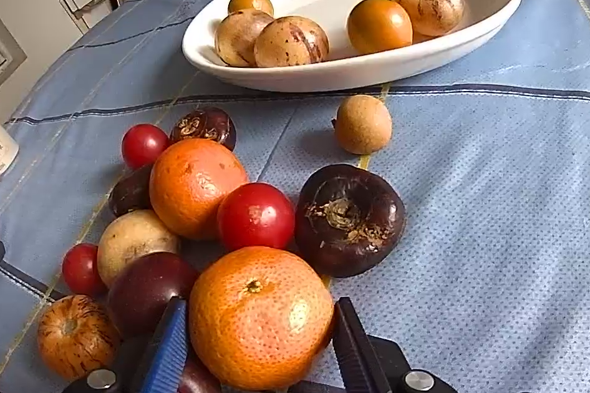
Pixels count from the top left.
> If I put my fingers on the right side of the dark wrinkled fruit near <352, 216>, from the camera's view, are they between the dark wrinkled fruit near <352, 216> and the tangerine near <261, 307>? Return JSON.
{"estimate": "no"}
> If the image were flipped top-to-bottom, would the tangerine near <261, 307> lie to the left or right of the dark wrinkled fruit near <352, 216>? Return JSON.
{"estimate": "left"}
